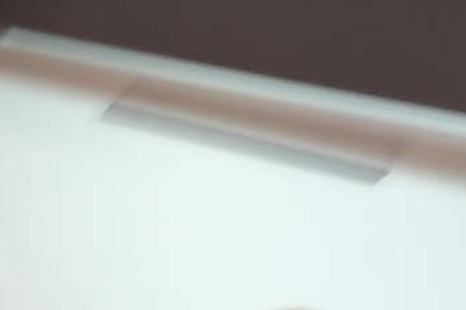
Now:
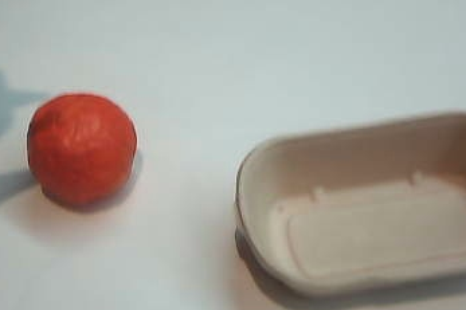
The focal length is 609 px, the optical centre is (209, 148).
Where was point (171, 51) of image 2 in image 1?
[35, 276]
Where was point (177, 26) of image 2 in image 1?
[43, 250]
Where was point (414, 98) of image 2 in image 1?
[259, 297]
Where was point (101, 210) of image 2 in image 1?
out of view
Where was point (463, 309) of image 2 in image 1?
out of view
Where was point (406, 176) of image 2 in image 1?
out of view
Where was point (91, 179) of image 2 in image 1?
out of view
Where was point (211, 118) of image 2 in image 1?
out of view
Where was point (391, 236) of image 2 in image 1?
out of view
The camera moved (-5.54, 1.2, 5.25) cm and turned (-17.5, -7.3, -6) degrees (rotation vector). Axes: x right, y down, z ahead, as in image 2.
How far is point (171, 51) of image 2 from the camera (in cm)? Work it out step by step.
Match in image 1: (35, 276)
Lens distortion: small
With the camera's turn undone = (35, 276) rotated by (17.5, 7.3, 6) degrees = (116, 73)
Parallax in x = 116 - 171 = -55 px
Pixels from centre = 116 - 209 = -93 px
Depth = (focal length * move right - pixels from centre * move ahead) / parallax = (609 * (-5.54) - (-93) * 5.25) / (-55) = (-3373.86 - (-488.25)) / (-55) = -2885.61 / (-55) = 52.5 cm
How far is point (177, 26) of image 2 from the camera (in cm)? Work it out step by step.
Match in image 1: (43, 250)
Lens distortion: small
With the camera's turn undone = (43, 250) rotated by (17.5, 7.3, 6) degrees = (125, 49)
Parallax in x = 125 - 177 = -52 px
Pixels from centre = 125 - 209 = -84 px
Depth = (focal length * move right - pixels from centre * move ahead) / parallax = (609 * (-5.54) - (-84) * 5.25) / (-52) = (-3373.86 - (-441)) / (-52) = -2932.86 / (-52) = 56.4 cm
